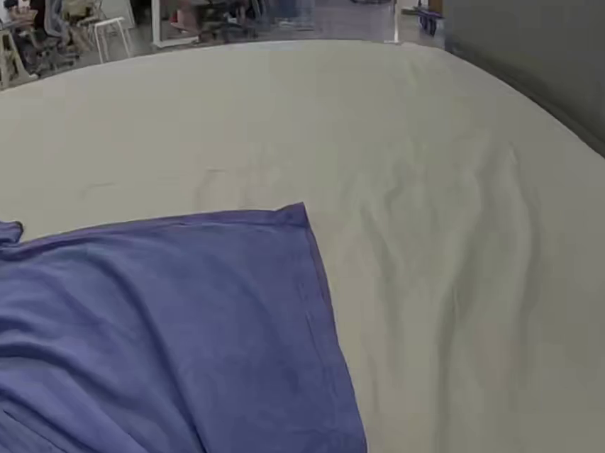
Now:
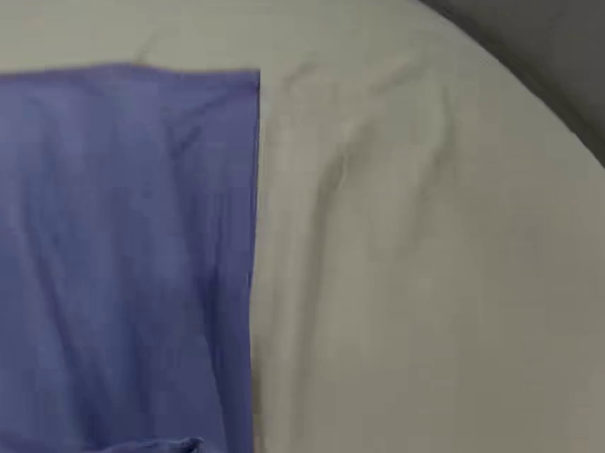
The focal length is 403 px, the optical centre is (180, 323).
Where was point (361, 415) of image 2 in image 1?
out of view
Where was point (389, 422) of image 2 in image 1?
out of view
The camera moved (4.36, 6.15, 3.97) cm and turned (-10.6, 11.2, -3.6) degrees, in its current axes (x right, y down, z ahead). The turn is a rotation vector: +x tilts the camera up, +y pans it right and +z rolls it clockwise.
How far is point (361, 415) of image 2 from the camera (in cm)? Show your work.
Match in image 1: out of view, so can't triangulate
Depth by eye: about 17.3 cm
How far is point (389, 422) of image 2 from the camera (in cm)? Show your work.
Match in image 1: out of view, so can't triangulate
Depth by eye: about 17.1 cm
